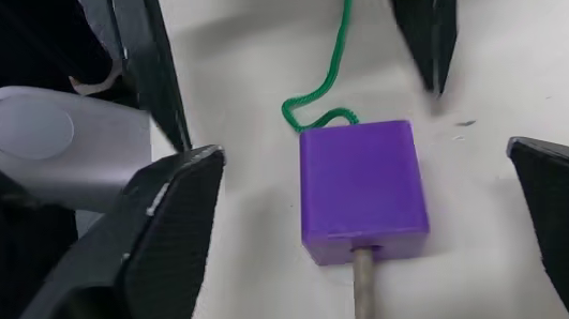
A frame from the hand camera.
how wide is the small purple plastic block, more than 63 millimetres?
no
